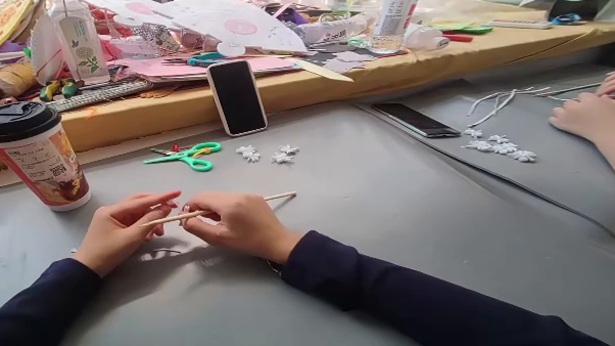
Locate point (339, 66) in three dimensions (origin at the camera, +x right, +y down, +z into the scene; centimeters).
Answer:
(6.2, -28.4, 68.7)

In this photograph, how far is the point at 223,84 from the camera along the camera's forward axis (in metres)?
0.518

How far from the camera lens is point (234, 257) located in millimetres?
345

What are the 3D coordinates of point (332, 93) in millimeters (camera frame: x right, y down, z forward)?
(46, -203, 663)

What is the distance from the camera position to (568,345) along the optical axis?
0.290 m

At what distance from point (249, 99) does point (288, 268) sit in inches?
14.75

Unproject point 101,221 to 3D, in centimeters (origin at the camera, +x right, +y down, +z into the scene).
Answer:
(-19.4, 6.5, 27.5)

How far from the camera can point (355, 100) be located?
2.432ft

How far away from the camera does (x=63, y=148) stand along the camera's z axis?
0.305 meters

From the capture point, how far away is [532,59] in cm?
99.8

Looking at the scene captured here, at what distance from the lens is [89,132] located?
43.3 cm

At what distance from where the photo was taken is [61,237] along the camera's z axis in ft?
1.116

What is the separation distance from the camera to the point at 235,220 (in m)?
0.307

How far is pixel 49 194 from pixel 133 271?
0.553ft
